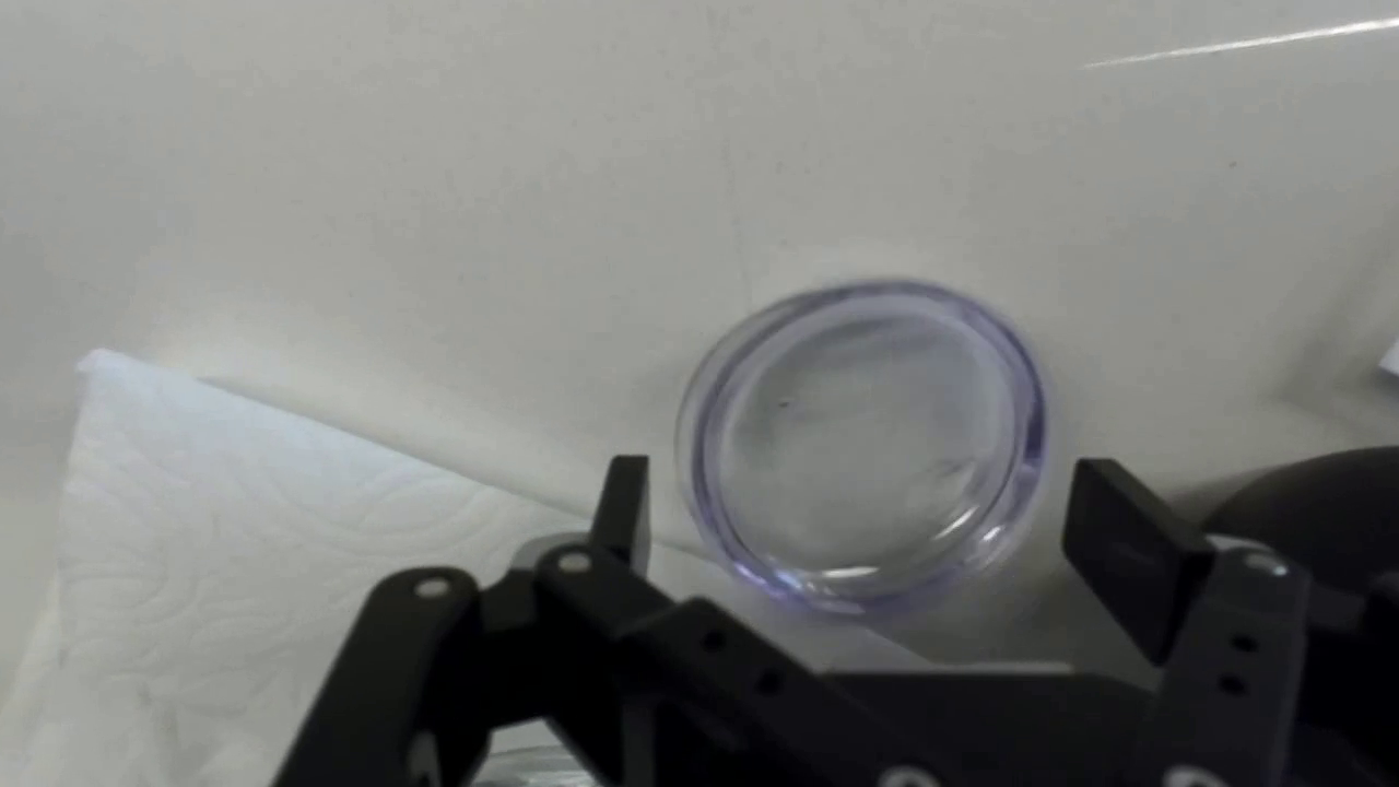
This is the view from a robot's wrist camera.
Looking at the picture, what's the actual width of the translucent lid at pixel <861, 435>? Give it in centimeters. No need to be exact. Tell me briefly.
Somewhere near 8 cm.

